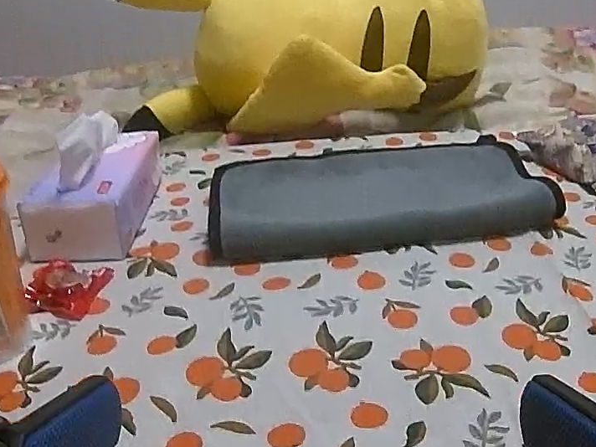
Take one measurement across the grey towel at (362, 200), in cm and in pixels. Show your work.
True size ≈ 29.9 cm
Endpoints: (207, 217), (553, 180)
Size in pixels = sqrt((553 - 207)^2 + (217 - 180)^2) = 348 px
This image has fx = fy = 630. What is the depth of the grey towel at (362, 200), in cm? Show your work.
Depth = focal length * true size / size in pixels = 630 * 29.9 / 348 = 54.1 cm
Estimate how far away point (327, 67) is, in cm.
68.1
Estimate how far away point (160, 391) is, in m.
0.365
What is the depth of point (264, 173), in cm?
60.9
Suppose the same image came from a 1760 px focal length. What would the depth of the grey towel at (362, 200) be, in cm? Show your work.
Depth = focal length * true size / size in pixels = 1760 * 29.9 / 348 = 151.2 cm
